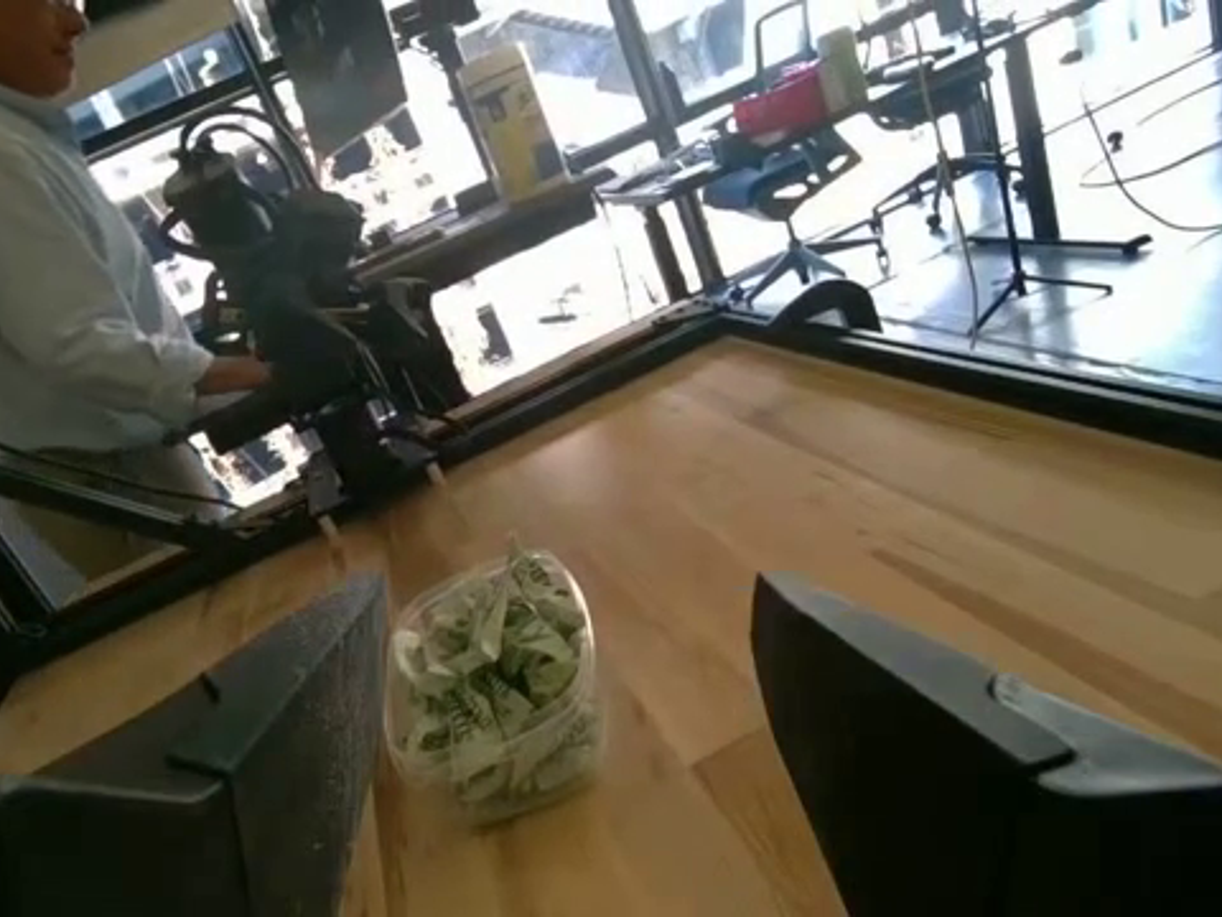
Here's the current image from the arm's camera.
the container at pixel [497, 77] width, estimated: 96 mm
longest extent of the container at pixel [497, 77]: 201 mm
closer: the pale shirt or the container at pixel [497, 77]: The pale shirt
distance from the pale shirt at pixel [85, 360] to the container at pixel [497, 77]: 683 mm
